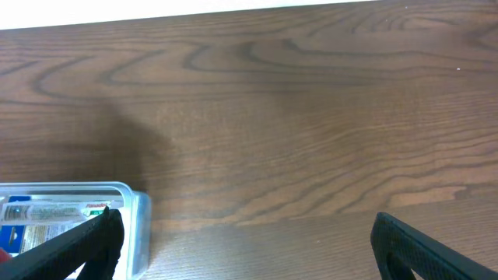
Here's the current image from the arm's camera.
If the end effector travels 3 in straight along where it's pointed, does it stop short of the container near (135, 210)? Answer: yes
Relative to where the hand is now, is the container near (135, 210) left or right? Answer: left
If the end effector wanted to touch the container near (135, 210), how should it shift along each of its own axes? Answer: left: 5.5 in; down: 5.5 in; forward: 6.9 in
